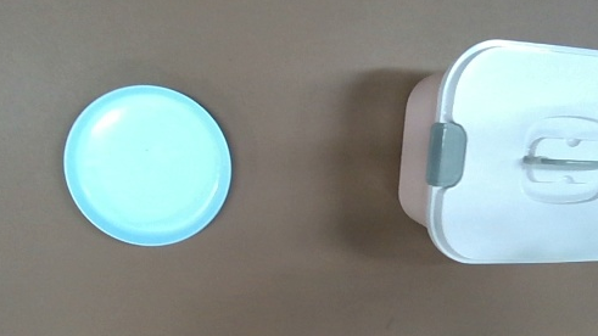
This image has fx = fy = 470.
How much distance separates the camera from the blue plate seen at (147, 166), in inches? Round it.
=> Approx. 22 inches
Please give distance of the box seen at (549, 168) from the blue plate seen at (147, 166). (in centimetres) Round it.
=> Approx. 46 centimetres
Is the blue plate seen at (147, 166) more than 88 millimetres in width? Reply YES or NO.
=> YES
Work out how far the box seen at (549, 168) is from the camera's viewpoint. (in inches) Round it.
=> Approx. 21 inches
